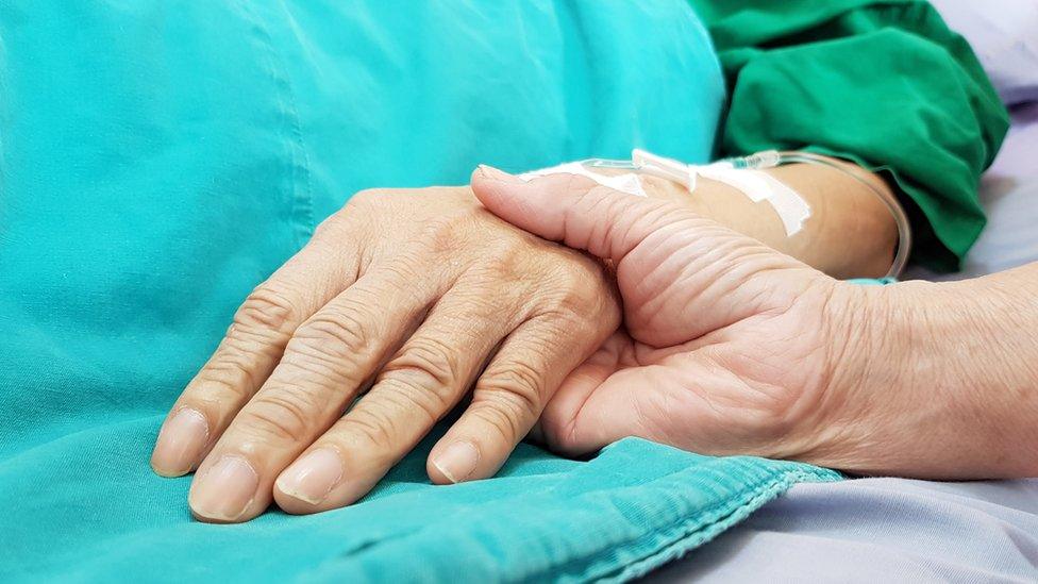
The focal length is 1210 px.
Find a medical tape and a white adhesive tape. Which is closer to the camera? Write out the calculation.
Medical tape: at (602, 180), depth: about 36.4 cm
White adhesive tape: at (762, 193), depth: about 41.7 cm
Comparison: 36.4 < 41.7
Answer: medical tape
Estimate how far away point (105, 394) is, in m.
0.294
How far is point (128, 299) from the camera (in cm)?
30.4
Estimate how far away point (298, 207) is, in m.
0.341
